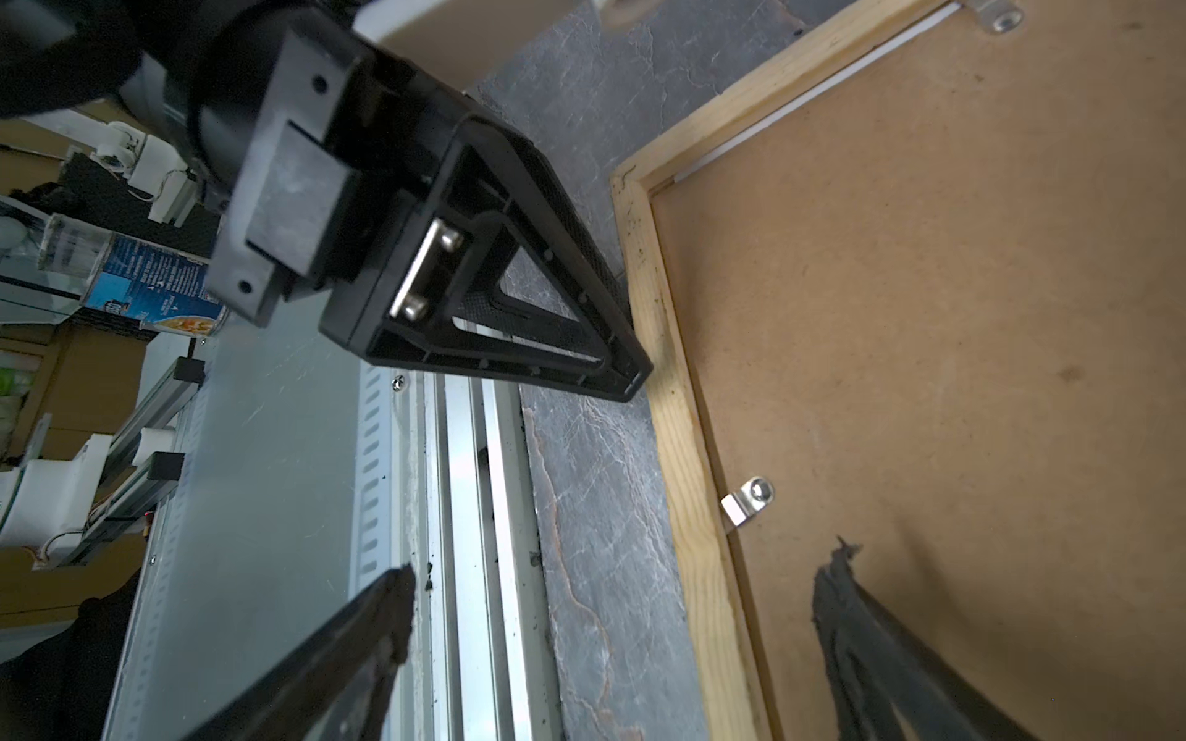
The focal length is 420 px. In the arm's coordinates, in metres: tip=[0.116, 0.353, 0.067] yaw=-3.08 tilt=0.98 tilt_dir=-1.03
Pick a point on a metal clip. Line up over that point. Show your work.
Metal clip: at (743, 502)
Going straight down, the gripper lands at: (689, 575)
Error right in the picture ≈ 0.017 m
Error up in the picture ≈ 0.020 m
Picture right, in the arm's axes = (cos(yaw), sin(yaw)) = (cos(-3.08), sin(-3.08)) = (-0.998, -0.062)
Picture up, in the arm's axes = (-sin(yaw), cos(yaw)) = (0.062, -0.998)
Move = error right · picture right + error up · picture up = 0.017 · (-0.998, -0.062) + 0.020 · (0.062, -0.998) = (-0.016, -0.021) m
New position = tip + move = (0.116, 0.353) + (-0.016, -0.021) = (0.100, 0.332) m
Distance to move = √((-0.016)² + (-0.021)²) = 0.026 m
Lined up before the move (within 0.02 m)? 0.026 ≥ 0.02, so no
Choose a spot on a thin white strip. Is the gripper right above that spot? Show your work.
Thin white strip: at (887, 47)
Going straight down, the gripper lands at: (689, 575)
Error right in the picture ≈ 0.084 m
Error up in the picture ≈ 0.157 m
Picture right, in the arm's axes = (cos(yaw), sin(yaw)) = (cos(-3.08), sin(-3.08)) = (-0.998, -0.062)
Picture up, in the arm's axes = (-sin(yaw), cos(yaw)) = (0.062, -0.998)
Move = error right · picture right + error up · picture up = 0.084 · (-0.998, -0.062) + 0.157 · (0.062, -0.998) = (-0.074, -0.162) m
New position = tip + move = (0.116, 0.353) + (-0.074, -0.162) = (0.042, 0.191) m
Distance to move = √((-0.074)² + (-0.162)²) = 0.178 m
Lined up (within 0.02 m)? 0.178 ≥ 0.02, so no
